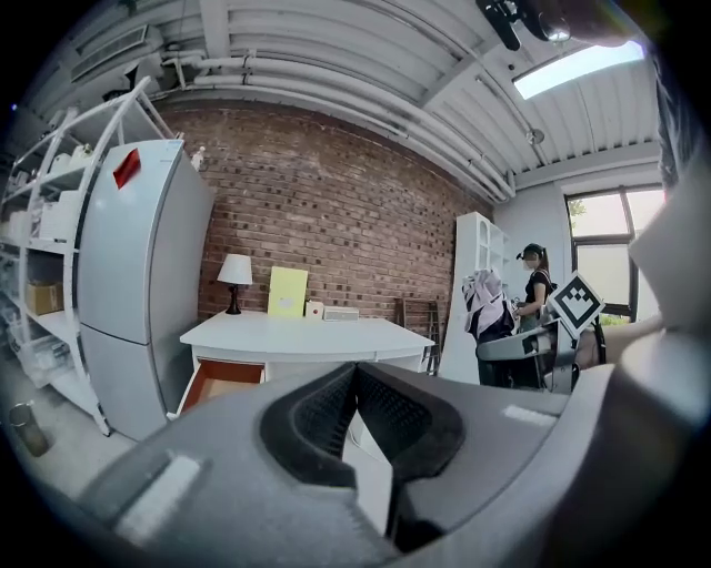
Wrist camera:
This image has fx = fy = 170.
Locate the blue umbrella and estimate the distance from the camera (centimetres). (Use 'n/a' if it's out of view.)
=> n/a
